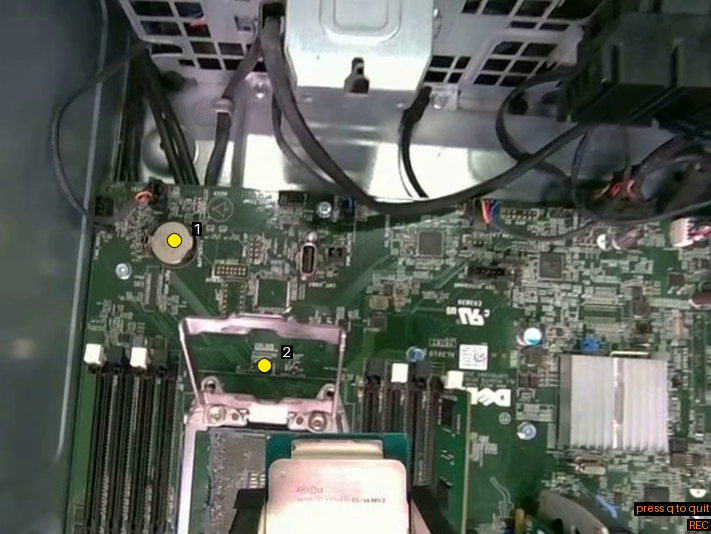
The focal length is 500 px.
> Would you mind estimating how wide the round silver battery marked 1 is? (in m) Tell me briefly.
Just about 0.023 meters.
